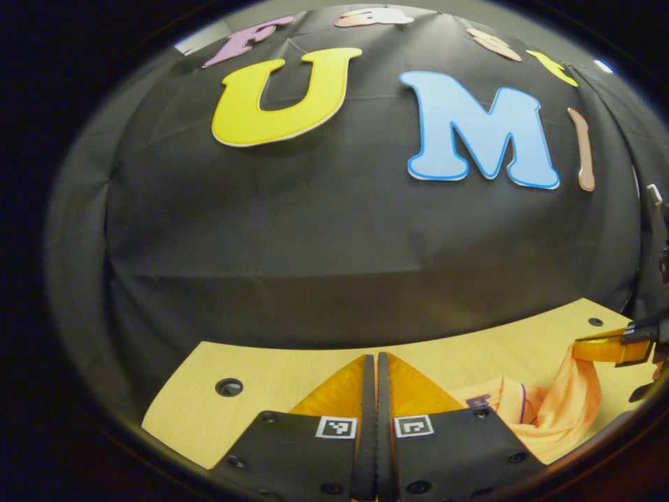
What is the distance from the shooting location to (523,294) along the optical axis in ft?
1.26

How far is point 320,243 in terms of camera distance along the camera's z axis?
406mm

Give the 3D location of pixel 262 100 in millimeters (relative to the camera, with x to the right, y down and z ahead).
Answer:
(-185, -382, 378)

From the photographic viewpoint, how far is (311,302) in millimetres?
426

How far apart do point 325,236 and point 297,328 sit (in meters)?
0.23

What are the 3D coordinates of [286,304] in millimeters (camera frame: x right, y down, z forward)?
(-99, 120, 432)

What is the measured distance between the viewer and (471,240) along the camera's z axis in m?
0.37

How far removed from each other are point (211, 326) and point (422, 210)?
0.56 meters

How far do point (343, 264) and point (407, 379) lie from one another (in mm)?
314

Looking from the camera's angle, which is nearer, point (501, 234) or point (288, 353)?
point (501, 234)

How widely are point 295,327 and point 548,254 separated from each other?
0.63m

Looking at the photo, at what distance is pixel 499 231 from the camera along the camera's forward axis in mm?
352

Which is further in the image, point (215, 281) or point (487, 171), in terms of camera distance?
point (215, 281)

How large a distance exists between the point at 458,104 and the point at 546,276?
51.6 centimetres

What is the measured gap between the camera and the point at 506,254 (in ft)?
1.20

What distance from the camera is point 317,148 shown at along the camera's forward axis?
380 millimetres

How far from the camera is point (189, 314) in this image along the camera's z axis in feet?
1.51

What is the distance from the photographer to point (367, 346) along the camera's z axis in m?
0.45

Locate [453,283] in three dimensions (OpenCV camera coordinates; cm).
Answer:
(23.4, 7.4, 39.3)

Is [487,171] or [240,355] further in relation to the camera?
[240,355]

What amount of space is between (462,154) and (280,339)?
22.89 inches
